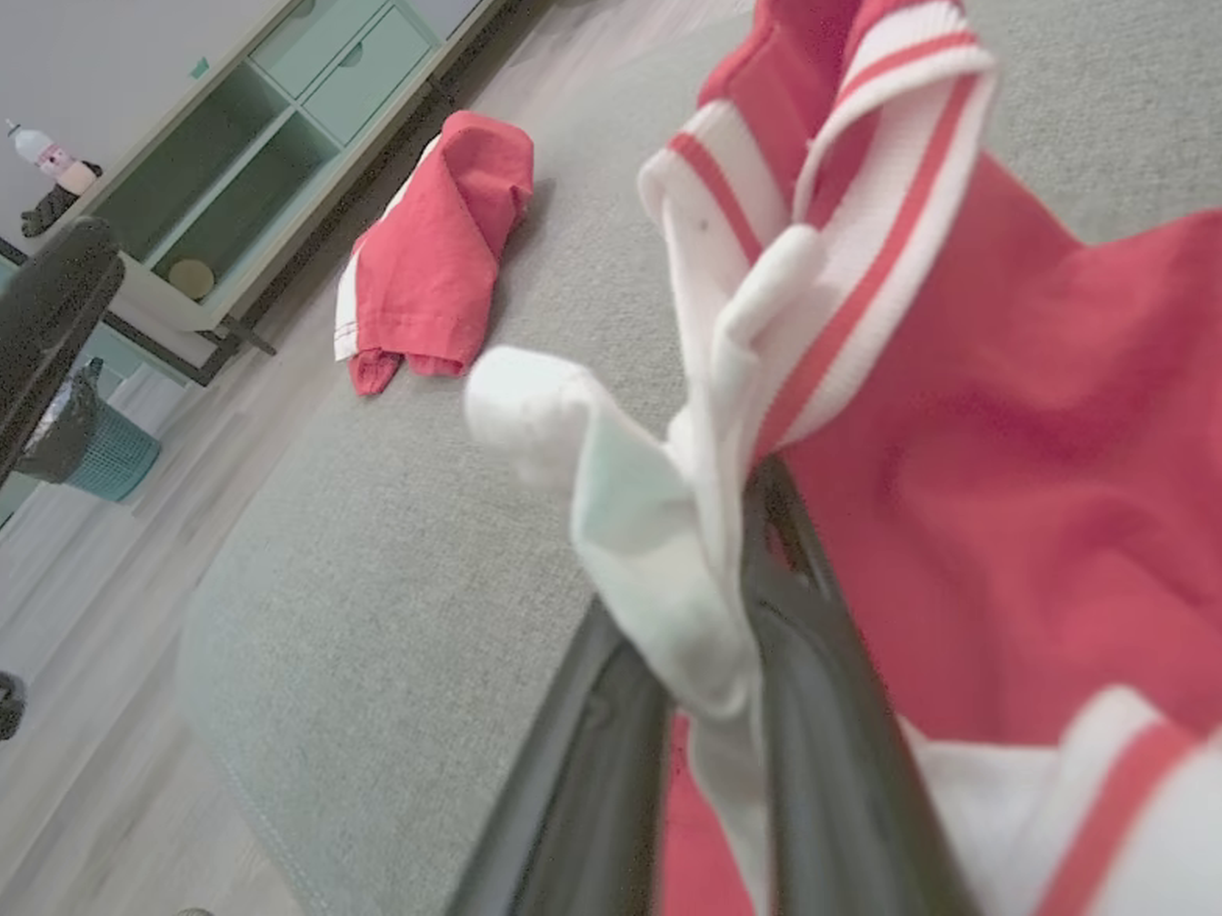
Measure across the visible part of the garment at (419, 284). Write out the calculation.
Physical span ~ 14.4 cm
Opposite edges: (389, 379), (474, 115)
Span in the image = sqrt((474 - 389)**2 + (379 - 115)**2) = 277 px
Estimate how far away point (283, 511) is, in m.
0.401
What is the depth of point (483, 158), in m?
0.394
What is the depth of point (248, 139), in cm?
196.4
